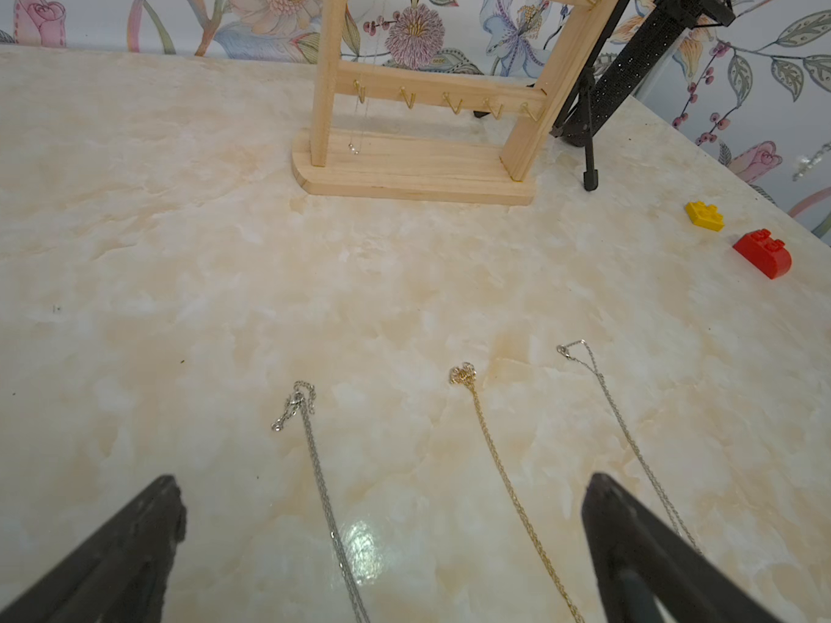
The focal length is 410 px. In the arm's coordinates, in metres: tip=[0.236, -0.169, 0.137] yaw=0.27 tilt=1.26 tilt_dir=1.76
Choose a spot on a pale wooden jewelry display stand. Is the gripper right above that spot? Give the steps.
Pale wooden jewelry display stand: at (413, 168)
Where the gripper would land: (323, 598)
Error right in the image ≈ 0.054 m
Error up in the image ≈ 0.315 m
Image right, in the arm's axes = (cos(yaw), sin(yaw)) = (cos(0.27), sin(0.27)) = (0.964, 0.267)
Image up, in the arm's axes = (-sin(yaw), cos(yaw)) = (-0.267, 0.964)
Move = error right * image right + error up * image up = 0.054 * (0.964, 0.267) + 0.315 * (-0.267, 0.964) = (-0.032, 0.318) m
New position = tip + move = (0.236, -0.169) + (-0.032, 0.318) = (0.204, 0.149) m
Length of the move = sqrt((-0.032)^2 + 0.318^2) = 0.320 m
Lined up (within 0.02 m)? 0.320 >= 0.02, so no
